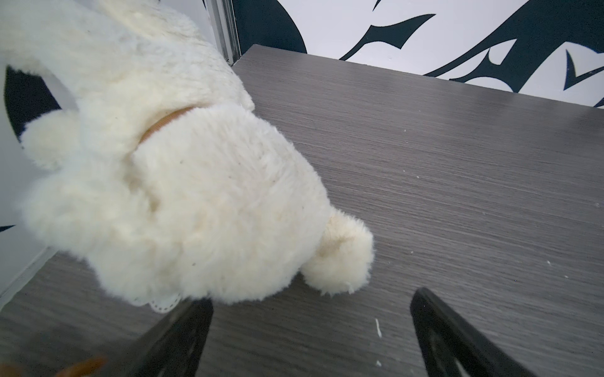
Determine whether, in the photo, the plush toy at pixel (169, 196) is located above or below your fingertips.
above
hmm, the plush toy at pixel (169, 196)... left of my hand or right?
left
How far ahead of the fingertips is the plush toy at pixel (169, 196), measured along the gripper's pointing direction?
approx. 0.009 m
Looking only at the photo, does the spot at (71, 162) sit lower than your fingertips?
no
